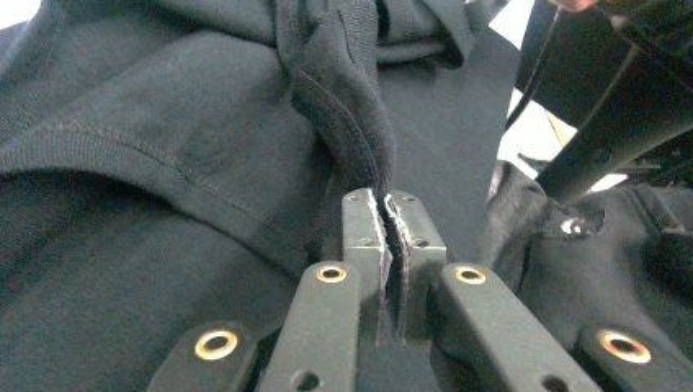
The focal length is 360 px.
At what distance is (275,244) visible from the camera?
14.0 centimetres

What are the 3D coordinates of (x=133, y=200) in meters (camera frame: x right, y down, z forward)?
(-0.076, 0.001, 0.126)

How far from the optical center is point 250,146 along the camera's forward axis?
6.07 inches

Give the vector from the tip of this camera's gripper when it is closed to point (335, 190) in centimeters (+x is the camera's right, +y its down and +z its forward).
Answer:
(-1.4, -1.0, 4.3)

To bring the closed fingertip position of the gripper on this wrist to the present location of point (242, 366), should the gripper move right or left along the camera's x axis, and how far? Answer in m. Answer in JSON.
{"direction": "left", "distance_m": 0.024}

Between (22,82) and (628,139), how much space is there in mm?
524

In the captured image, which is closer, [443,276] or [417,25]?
[443,276]

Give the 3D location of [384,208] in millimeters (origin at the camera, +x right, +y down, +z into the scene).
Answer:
(12, 4, 112)

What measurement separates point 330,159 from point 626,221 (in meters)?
0.27

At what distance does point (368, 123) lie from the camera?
0.13 m

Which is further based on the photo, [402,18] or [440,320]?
[402,18]

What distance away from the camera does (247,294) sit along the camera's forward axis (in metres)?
0.13

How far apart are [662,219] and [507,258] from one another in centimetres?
12.5

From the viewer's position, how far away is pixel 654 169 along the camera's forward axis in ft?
3.60

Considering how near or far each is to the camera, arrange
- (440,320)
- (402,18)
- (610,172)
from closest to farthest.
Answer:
1. (440,320)
2. (402,18)
3. (610,172)

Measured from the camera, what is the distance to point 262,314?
0.409 ft

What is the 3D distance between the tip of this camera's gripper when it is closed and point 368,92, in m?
0.05

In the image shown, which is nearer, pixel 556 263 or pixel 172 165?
pixel 172 165

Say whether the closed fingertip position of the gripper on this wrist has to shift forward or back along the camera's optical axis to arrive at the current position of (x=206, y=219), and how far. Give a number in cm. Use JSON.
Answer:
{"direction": "forward", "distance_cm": 2.0}

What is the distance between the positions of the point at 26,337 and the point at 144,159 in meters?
0.06

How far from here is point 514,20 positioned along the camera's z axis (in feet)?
1.15

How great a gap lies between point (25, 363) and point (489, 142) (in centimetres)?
24.0

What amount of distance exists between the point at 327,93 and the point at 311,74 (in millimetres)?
11

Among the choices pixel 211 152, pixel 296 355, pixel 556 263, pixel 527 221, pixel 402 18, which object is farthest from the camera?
pixel 527 221

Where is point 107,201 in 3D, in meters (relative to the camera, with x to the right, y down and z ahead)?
(-0.083, 0.002, 0.123)

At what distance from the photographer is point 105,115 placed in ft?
0.32

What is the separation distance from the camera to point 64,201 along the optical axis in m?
0.12
